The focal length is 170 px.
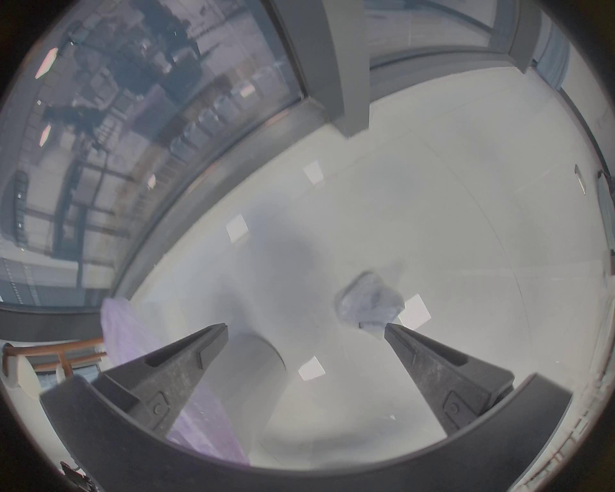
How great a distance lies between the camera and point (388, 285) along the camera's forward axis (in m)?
0.30

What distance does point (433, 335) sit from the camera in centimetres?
25.7

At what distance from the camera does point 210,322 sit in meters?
0.40
